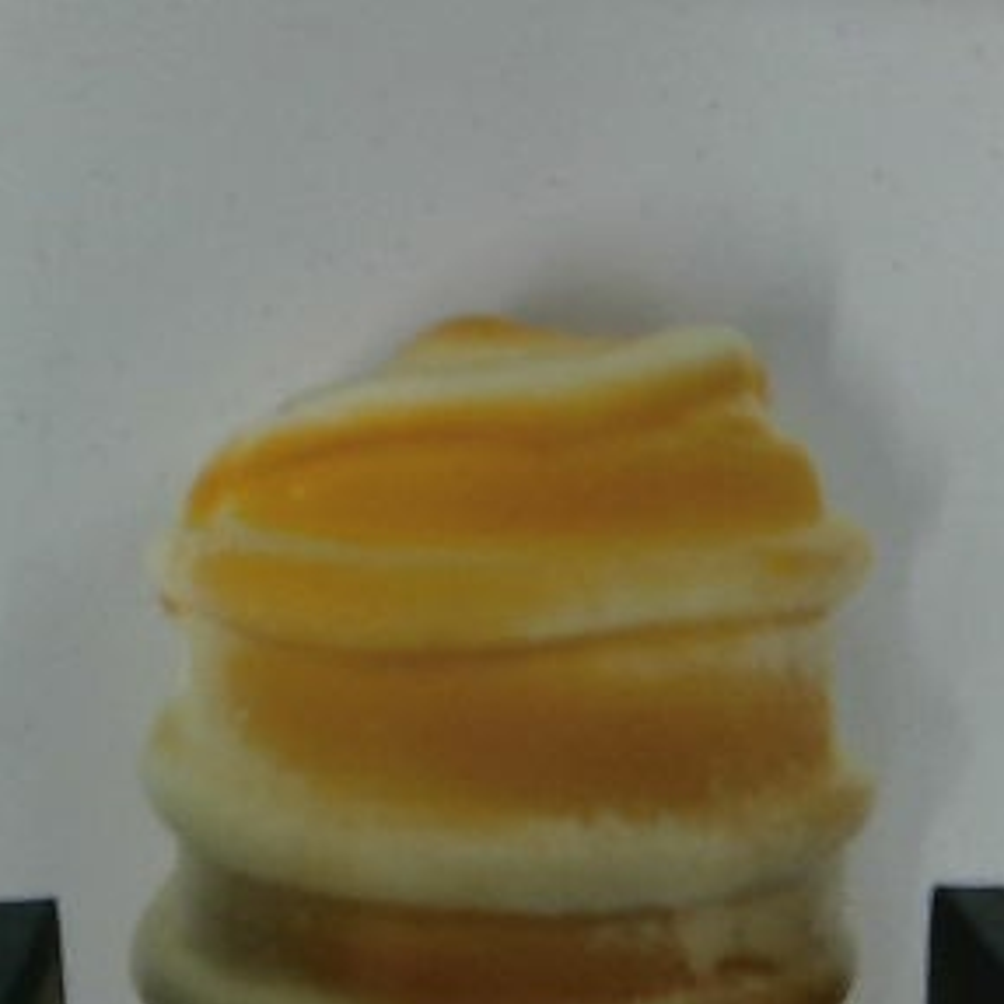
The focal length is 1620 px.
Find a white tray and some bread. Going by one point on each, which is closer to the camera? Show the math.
White tray: at (292, 47), depth ≈ 16.4 cm
Bread: at (502, 708), depth ≈ 13.5 cm
Depths: 13.5 < 16.4
Closer: bread
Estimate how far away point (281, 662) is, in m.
0.139
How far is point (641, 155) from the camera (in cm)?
16.6
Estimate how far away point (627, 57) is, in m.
0.165
